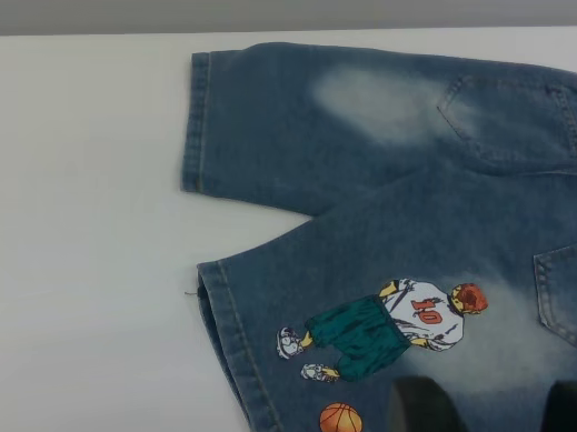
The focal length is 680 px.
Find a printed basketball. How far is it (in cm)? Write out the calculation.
Position in the image: (341, 422)
Edge pixels: (319, 422), (361, 422)
Apparent span = 361 - 319 = 42 px
Physical span ~ 2.8 cm
Depth = focal length * physical span / apparent span = 680 * 2.8 / 42 = 45.3 cm
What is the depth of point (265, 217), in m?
0.558
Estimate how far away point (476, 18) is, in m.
0.749
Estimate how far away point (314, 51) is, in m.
0.680
